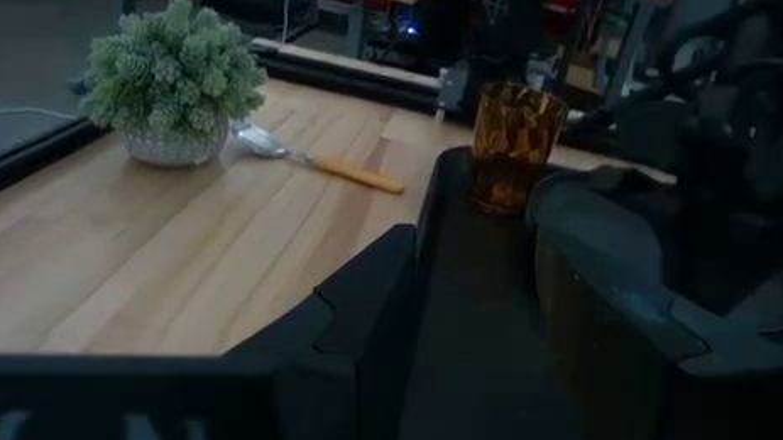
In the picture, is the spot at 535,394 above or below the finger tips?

Below

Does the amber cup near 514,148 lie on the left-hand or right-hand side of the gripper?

Right

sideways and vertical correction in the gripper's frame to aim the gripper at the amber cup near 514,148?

64 millimetres right / 111 millimetres down

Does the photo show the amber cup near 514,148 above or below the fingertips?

Above

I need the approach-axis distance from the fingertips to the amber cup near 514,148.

Around 399 millimetres

